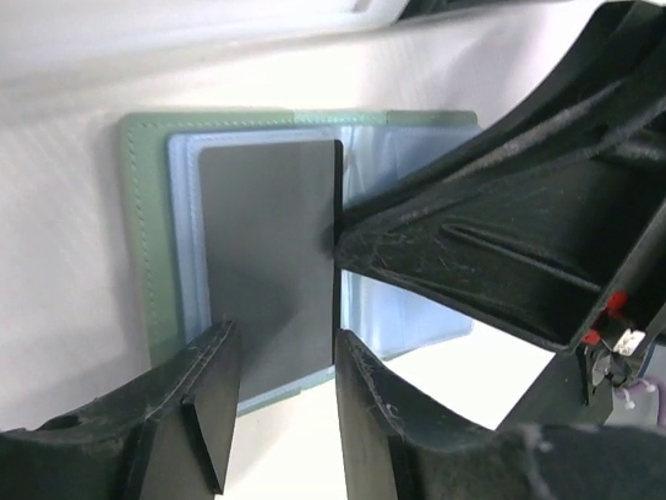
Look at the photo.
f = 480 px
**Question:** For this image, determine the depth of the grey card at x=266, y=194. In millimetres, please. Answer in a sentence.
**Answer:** It's about 156 mm away.

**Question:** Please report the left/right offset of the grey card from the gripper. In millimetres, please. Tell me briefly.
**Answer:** 6 mm left.

